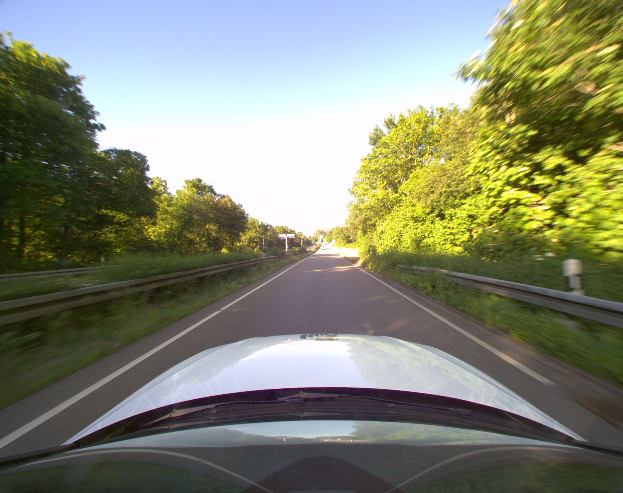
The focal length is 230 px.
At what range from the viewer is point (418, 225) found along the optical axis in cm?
1399

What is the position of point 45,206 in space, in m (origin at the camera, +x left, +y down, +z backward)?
(13.87, -1.94, -11.97)

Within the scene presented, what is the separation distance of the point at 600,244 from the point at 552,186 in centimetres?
202

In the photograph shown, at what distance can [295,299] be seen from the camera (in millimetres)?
6857

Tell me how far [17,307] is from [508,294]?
25.6 ft

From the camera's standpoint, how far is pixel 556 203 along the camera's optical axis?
5879 mm

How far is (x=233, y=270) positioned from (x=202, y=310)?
4898mm

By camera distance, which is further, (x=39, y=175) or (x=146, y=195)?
(x=146, y=195)

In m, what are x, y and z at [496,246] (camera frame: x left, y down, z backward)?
(-5.74, 0.05, -7.42)

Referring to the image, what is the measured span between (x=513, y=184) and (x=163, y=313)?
374 inches

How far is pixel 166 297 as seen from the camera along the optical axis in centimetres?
612

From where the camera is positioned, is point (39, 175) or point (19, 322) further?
point (39, 175)

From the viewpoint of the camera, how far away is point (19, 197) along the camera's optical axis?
32.8 ft

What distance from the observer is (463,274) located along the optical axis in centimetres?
570

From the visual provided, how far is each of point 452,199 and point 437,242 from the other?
6.97ft

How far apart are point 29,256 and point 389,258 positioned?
21.6 metres

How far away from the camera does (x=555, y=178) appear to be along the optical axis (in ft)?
19.7

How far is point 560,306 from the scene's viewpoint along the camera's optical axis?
3498 millimetres

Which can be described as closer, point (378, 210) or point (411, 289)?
point (411, 289)

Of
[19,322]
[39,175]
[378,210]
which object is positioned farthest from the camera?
[378,210]

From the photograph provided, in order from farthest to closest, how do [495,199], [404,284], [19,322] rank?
[404,284] > [495,199] > [19,322]

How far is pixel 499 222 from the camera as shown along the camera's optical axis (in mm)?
6814

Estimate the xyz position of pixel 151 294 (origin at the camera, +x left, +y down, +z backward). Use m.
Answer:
(4.44, 1.30, -6.29)
